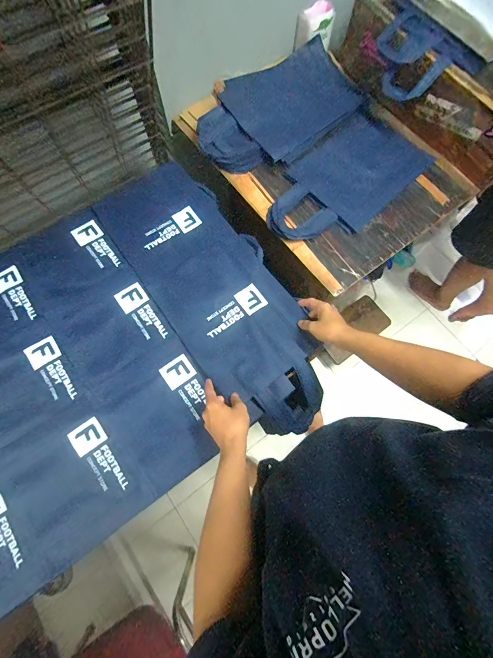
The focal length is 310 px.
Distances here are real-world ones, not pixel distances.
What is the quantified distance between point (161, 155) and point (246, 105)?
308mm

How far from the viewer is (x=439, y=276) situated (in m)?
1.623

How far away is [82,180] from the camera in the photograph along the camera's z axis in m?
0.705

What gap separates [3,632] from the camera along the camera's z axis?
3.880ft

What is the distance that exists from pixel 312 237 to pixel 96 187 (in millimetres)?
533

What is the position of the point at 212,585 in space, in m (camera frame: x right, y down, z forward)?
(-0.036, 0.278, 0.332)

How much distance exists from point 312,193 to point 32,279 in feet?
2.336

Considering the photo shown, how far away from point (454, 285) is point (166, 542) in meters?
1.826

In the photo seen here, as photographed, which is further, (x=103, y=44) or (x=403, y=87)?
(x=403, y=87)

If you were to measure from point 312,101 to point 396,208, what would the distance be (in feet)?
1.429

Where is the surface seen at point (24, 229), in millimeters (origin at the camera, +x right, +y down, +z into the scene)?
(-515, -230, 712)

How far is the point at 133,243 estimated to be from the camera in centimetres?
73.3

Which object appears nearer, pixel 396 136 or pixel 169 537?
pixel 396 136

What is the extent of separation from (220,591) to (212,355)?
1.277 feet

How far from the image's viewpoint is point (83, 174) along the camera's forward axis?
0.700m

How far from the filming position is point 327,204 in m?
0.794

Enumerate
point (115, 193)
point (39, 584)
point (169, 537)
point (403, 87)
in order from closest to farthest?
1. point (39, 584)
2. point (115, 193)
3. point (403, 87)
4. point (169, 537)

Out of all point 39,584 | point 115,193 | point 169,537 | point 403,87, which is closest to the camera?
point 39,584

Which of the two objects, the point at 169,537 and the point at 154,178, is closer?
the point at 154,178

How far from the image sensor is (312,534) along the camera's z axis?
380 mm

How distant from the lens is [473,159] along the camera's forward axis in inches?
32.16

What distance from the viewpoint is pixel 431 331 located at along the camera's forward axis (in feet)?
5.200

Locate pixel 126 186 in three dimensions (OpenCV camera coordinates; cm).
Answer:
(-29.5, -35.0, 75.4)
